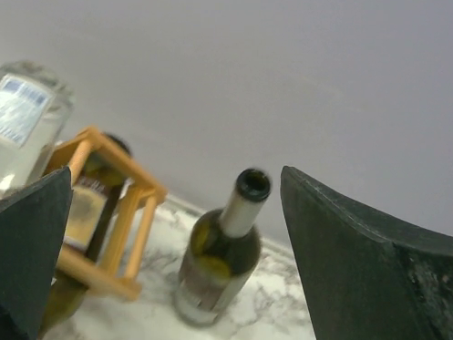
Which way does the wine rack at pixel x=128, y=216 travel if it's shoved outward, away from the photo's middle, right or left?
Answer:
Left.
If I poke the wine rack at pixel x=128, y=216 on its right side, will it slide toward the centre of the photo?
Answer:
No.
